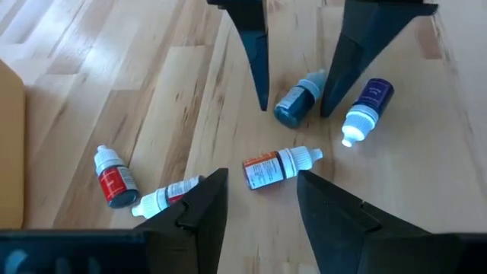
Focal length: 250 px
**How far do I need to slide sideways to line up with the dark food coloring bottle seen at [366, 111]?
a: 64 millimetres right b: 64 millimetres left**
a: 64 millimetres right

**Tell me how much farther the gripper must advance to line up with the dark food coloring bottle seen at [366, 111].
a: 51 millimetres b: 32 millimetres**
a: 51 millimetres

